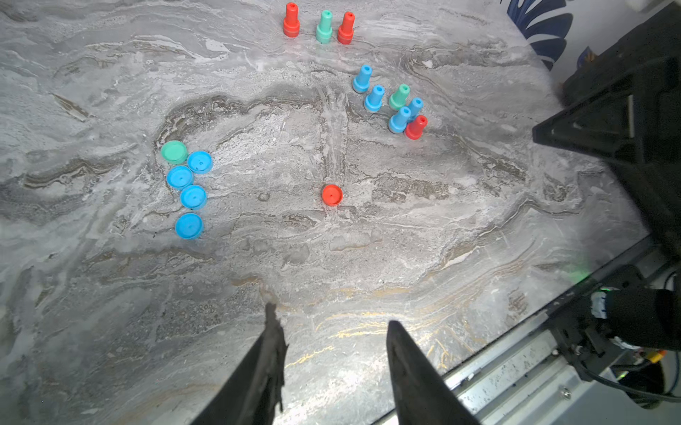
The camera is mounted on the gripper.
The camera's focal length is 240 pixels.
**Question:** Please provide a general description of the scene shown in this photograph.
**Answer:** Small red, green and blue plastic pieces are spread over a marbled grey surface. Some are upright pegs with a narrow top, while others are flat discs. Dark gripper fingers are visible at the bottom edge, and dark mechanical equipment appears on the right.

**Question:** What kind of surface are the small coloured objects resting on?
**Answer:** A grey, marble-patterned surface

**Question:** So how far away from us is the surface at column 580, row 177 in this picture, in millimeters? Spell it out.
**Answer:** Four hundred fifteen millimetres.

**Question:** What's the depth to the surface at column 291, row 254, in millimeters? Spell it out.
**Answer:** Two hundred seventy-four millimetres.

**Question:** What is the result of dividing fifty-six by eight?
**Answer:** Fifty-six divided by eight equals seven.

**Question:** Say the depth of the lone red cap at column 332, row 194. Report lengths in millimeters. Spell it out.
**Answer:** Three hundred eight millimetres.

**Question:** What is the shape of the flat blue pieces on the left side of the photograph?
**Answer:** Round, like discs

